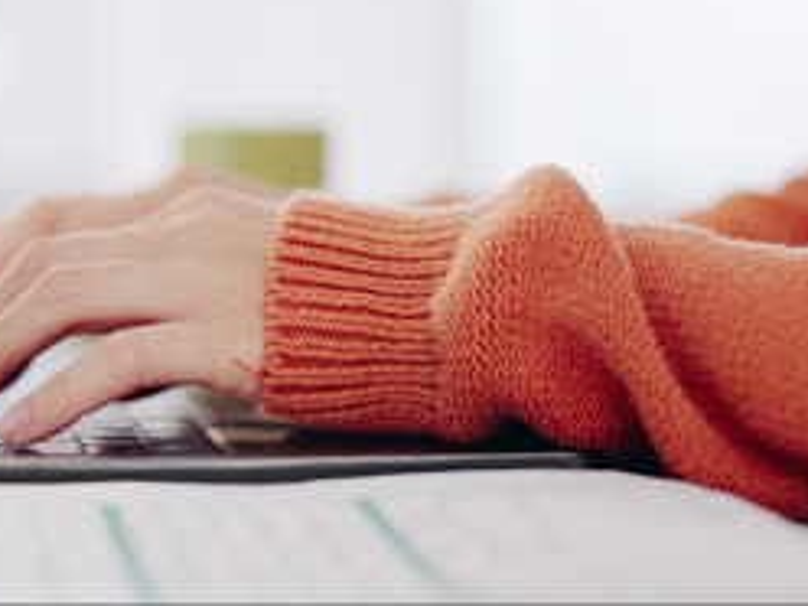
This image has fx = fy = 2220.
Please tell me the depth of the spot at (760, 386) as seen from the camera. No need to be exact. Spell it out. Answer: Twenty-nine inches
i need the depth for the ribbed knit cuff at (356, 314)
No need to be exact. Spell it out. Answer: Thirty-two inches
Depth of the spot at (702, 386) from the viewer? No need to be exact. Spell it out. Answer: Thirty inches
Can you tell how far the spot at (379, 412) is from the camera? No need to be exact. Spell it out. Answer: Thirty-two inches
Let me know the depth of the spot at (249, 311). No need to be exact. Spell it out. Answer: Thirty-three inches
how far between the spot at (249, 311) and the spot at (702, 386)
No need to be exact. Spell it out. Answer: Seven inches
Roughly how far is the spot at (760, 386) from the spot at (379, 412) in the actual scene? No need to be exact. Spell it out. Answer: Five inches
